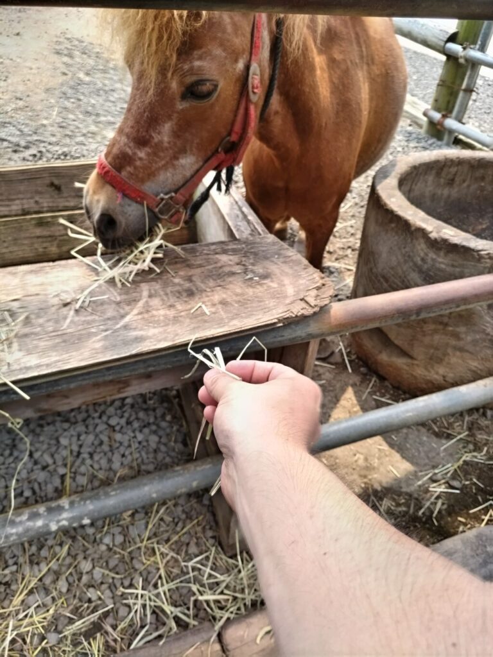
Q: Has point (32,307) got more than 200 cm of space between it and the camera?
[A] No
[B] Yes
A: A
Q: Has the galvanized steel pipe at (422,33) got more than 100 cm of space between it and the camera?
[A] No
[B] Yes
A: B
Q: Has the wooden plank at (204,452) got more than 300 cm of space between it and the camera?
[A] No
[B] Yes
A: A
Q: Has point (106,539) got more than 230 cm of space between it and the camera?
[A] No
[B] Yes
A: A
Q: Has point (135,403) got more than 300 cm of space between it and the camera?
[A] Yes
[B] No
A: B
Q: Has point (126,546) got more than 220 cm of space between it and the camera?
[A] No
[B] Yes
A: A
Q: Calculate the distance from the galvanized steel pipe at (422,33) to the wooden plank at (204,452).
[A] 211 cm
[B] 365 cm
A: A
